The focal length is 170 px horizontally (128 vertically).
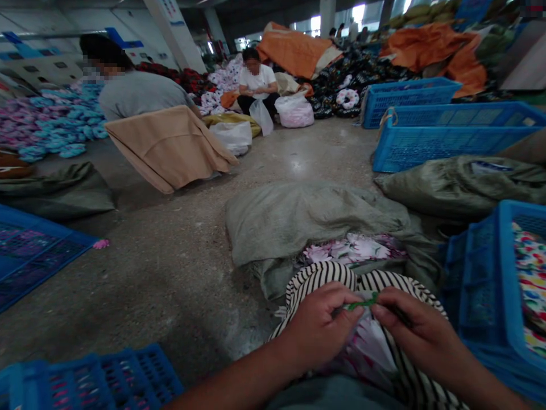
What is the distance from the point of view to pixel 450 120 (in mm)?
1055

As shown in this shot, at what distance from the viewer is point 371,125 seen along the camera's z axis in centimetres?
172.1

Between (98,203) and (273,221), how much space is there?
138.2 cm

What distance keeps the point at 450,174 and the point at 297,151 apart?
4.012 feet

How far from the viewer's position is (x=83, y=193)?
52.83 inches

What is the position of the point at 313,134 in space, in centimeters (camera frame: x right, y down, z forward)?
(46.1, -104.9, 189.5)

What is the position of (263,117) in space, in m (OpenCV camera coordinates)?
(-0.099, -1.265, 1.864)

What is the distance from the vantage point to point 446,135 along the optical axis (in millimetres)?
849

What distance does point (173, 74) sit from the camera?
9.472ft

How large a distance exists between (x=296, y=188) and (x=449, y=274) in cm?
67.4

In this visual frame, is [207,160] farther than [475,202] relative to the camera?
Yes

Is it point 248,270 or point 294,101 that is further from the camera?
point 294,101

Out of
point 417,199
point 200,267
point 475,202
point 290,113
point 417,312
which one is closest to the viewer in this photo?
point 417,312

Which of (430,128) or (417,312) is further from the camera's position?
(430,128)

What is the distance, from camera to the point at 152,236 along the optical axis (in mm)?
1107

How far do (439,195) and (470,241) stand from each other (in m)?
0.272

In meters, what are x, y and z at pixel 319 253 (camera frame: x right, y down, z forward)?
(0.183, 0.247, 0.676)

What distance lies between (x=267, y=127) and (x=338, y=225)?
1852 millimetres

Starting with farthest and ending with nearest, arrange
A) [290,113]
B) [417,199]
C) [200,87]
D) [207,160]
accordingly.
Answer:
[200,87]
[290,113]
[207,160]
[417,199]

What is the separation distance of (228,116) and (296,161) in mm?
997

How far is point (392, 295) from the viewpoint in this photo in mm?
199

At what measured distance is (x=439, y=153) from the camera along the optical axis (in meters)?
0.974

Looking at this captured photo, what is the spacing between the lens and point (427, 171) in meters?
0.756
